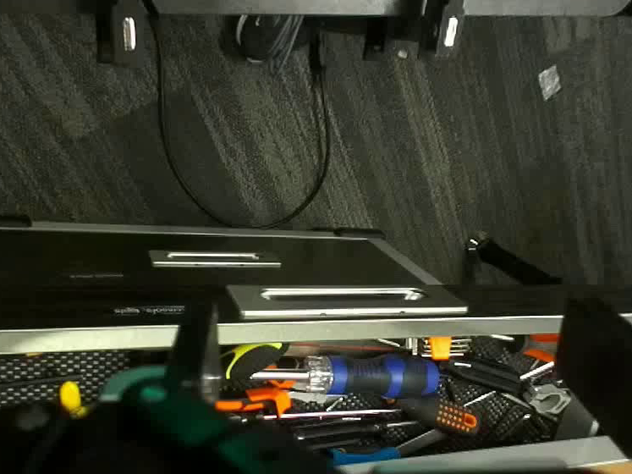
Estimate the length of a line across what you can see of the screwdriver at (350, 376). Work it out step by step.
Actual span ≈ 24.3 cm
Edge pixels: (251, 376), (439, 376)
Span in the image = 439 - 251 = 188 px
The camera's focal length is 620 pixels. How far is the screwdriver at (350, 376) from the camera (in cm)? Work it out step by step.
Depth = focal length * actual span / span in the image = 620 * 24.3 / 188 = 80.1 cm
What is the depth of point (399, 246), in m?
1.782
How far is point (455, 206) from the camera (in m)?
1.801
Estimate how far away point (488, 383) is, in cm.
83.7
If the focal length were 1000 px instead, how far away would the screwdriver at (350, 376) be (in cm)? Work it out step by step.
Depth = focal length * actual span / span in the image = 1000 * 24.3 / 188 = 129.3 cm
